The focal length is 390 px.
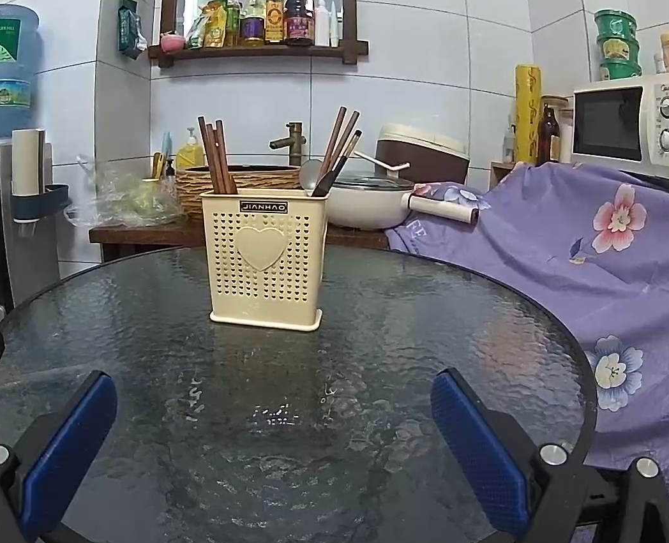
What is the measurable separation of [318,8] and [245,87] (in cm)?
38.4

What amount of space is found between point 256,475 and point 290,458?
30mm

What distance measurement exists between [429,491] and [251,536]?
120 millimetres

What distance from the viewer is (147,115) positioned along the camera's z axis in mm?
1228

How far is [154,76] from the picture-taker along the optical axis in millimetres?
1201

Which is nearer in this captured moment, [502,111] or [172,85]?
[172,85]

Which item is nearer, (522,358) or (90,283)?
(522,358)

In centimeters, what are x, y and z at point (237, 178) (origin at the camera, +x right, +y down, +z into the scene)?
(-23.4, -22.9, 92.4)

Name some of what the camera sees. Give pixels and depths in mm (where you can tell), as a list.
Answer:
- pan [365,204]: 948 mm
- cream perforated utensil holder [265,260]: 430 mm
- metal spoon [309,175]
- round glass table [400,421]

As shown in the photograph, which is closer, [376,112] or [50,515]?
[50,515]

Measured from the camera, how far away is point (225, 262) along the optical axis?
43.5 centimetres

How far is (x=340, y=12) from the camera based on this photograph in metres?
1.173

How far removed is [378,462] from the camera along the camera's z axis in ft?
0.851

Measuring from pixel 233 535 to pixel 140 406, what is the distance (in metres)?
0.154

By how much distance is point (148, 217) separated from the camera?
3.188ft

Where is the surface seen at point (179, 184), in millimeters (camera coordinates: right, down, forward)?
(-415, -238, 987)

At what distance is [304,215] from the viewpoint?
16.17 inches

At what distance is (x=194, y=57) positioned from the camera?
118.1cm
